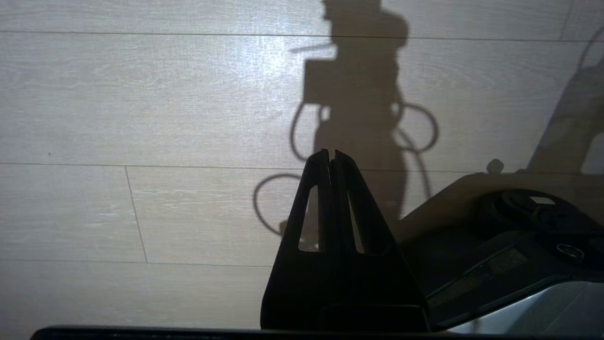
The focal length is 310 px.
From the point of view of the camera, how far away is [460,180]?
1.704ft

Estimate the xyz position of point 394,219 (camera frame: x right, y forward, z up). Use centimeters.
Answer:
(16.2, 55.4, -8.3)

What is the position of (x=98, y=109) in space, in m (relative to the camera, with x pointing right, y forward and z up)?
(-0.332, 0.491, 0.102)

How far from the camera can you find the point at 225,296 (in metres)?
0.626

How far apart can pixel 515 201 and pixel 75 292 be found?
2.828ft

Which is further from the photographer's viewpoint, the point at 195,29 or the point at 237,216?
the point at 237,216

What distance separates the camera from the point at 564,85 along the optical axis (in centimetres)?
45.6

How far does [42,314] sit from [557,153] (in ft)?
3.499

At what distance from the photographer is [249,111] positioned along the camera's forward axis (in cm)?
48.5

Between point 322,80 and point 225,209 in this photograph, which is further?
point 225,209

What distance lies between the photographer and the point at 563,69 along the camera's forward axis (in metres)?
0.447

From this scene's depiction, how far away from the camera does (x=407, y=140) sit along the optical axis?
0.494 metres

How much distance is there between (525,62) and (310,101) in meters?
0.318

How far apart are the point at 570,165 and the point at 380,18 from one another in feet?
1.311

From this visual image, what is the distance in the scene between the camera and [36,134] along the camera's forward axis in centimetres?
51.4

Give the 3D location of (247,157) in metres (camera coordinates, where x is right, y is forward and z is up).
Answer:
(-0.096, 0.517, 0.026)

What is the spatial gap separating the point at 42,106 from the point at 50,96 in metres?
0.025

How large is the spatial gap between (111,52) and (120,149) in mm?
155

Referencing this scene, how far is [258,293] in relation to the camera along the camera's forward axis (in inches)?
24.41

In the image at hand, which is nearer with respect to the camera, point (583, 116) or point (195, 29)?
point (195, 29)

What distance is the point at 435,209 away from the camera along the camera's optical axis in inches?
21.42
